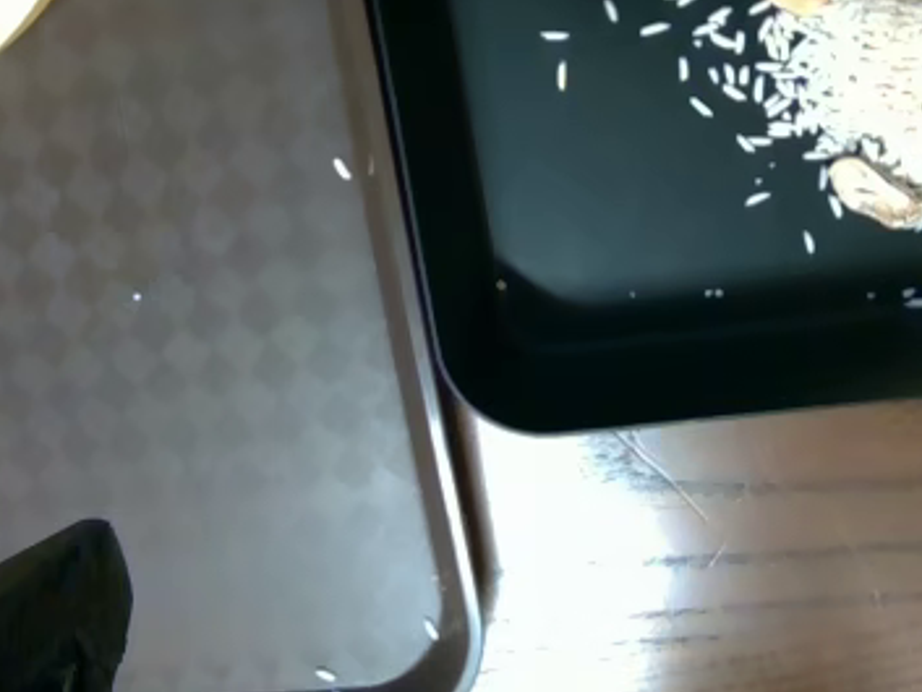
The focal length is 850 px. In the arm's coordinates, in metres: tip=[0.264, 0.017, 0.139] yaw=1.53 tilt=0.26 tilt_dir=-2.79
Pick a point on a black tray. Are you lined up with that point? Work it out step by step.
Black tray: pixel (562, 231)
Spot straight below the gripper: (584, 306)
Offset right in the picture ~ -0.007 m
Offset up in the picture ~ 0.022 m
Picture right, in the arm's axes = (cos(yaw), sin(yaw)) = (cos(1.53), sin(1.53)) = (0.041, 0.999)
Picture up, in the arm's axes = (-sin(yaw), cos(yaw)) = (-0.999, 0.041)
Move = offset right * picture right + offset up * picture up = -0.007 * (0.041, 0.999) + 0.022 * (-0.999, 0.041) = (-0.022, -0.006) m
Goal = tip + move = (0.264, 0.017) + (-0.022, -0.006) = (0.242, 0.011) m
Distance to move = sqrt((-0.022)**2 + (-0.006)**2) = 0.023 m
Lined up (within 0.02 m)? 0.023 >= 0.02, so no
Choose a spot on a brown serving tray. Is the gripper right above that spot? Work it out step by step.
Brown serving tray: pixel (92, 390)
Spot straight below the gripper: (584, 306)
Offset right in the picture ~ -0.156 m
Offset up in the picture ~ -0.032 m
Picture right, in the arm's axes = (cos(yaw), sin(yaw)) = (cos(1.53), sin(1.53)) = (0.041, 0.999)
Picture up, in the arm's axes = (-sin(yaw), cos(yaw)) = (-0.999, 0.041)
Move = offset right * picture right + offset up * picture up = -0.156 * (0.041, 0.999) + (-0.032) * (-0.999, 0.041) = (0.026, -0.157) m
Goal = tip + move = (0.264, 0.017) + (0.026, -0.157) = (0.290, -0.140) m
Distance to move = sqrt(0.026**2 + (-0.157)**2) = 0.159 m
Lined up (within 0.02 m)? 0.159 >= 0.02, so no
